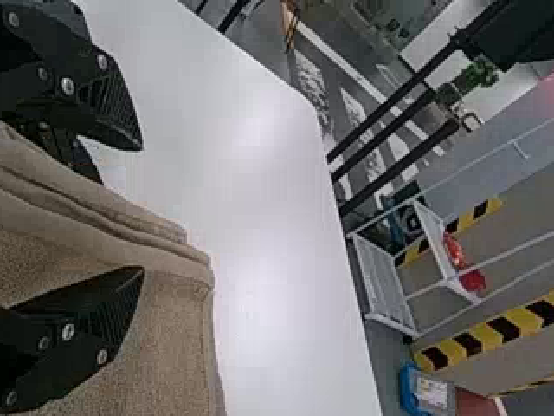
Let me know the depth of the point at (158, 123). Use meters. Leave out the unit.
0.41
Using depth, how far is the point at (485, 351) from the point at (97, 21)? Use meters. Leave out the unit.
2.06
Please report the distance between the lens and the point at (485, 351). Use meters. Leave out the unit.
1.82
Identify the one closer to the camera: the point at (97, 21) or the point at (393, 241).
point at (97, 21)
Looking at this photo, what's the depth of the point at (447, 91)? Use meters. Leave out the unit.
9.38
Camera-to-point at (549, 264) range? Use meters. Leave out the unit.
1.60
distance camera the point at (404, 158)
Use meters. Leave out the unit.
2.04
